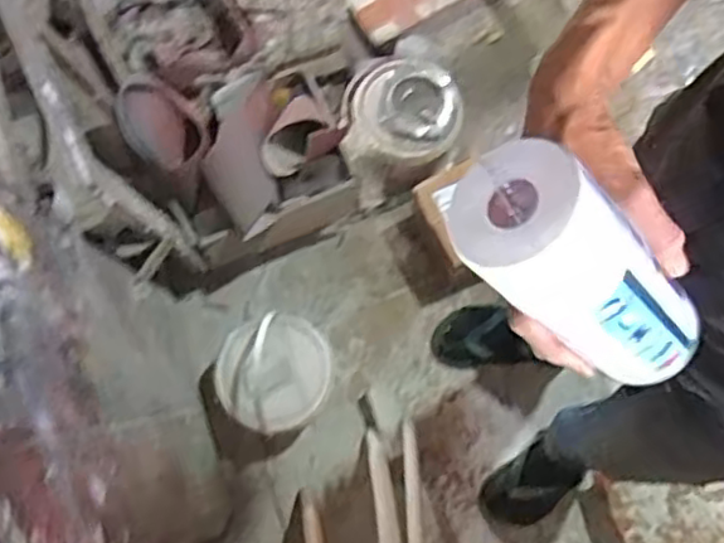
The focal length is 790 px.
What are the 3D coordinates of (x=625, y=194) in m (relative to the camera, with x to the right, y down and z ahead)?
(0.135, -0.040, 0.407)

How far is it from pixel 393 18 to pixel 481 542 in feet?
3.06

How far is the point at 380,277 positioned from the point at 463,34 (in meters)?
0.53

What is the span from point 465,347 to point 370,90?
46.8 cm

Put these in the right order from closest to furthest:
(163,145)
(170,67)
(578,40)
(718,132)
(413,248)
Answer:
1. (578,40)
2. (718,132)
3. (163,145)
4. (170,67)
5. (413,248)

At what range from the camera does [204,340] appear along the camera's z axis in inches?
53.49

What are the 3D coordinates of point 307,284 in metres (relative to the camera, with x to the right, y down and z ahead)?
(-0.096, 0.022, 1.409)

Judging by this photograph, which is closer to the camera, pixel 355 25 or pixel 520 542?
pixel 520 542

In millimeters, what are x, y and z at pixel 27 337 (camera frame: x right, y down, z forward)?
(-288, 56, 687)

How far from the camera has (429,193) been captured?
1.28 m

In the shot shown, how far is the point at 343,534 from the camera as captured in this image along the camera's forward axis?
1299mm

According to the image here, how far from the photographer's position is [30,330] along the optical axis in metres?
0.70

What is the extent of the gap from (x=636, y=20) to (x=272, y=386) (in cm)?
90.3

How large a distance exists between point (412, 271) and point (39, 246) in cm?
76.6

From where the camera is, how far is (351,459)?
1.35 meters

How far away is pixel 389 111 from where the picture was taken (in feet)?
4.39

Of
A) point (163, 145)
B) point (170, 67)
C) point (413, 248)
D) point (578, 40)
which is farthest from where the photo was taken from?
point (413, 248)

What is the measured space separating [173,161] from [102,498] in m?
0.57

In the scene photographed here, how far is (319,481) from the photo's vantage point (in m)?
1.33

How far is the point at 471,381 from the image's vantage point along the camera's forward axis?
54.38 inches

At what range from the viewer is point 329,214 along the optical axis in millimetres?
1324

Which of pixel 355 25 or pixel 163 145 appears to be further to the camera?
pixel 355 25

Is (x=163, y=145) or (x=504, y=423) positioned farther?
(x=504, y=423)
